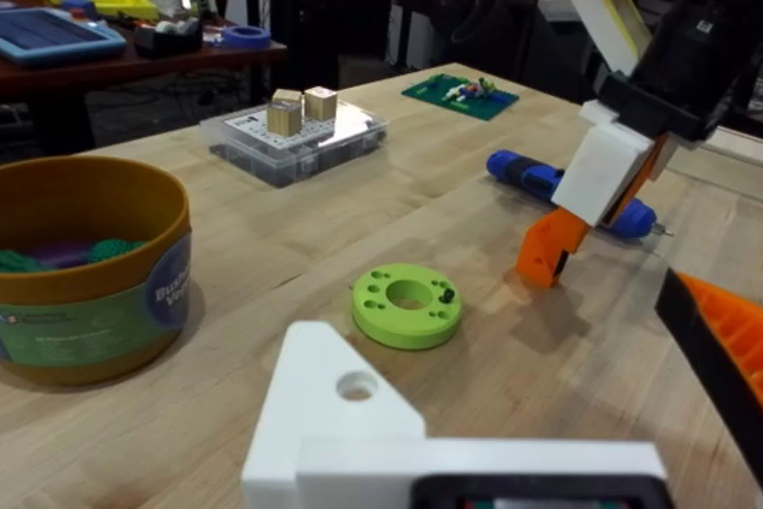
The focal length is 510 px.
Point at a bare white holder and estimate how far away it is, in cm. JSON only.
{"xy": [336, 412], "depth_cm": 10.1}
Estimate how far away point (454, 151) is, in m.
0.696
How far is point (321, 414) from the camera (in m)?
0.100
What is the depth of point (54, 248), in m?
0.377
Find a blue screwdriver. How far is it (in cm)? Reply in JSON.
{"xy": [524, 173], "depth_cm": 60.4}
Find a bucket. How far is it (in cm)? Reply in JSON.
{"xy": [75, 284], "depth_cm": 27.3}
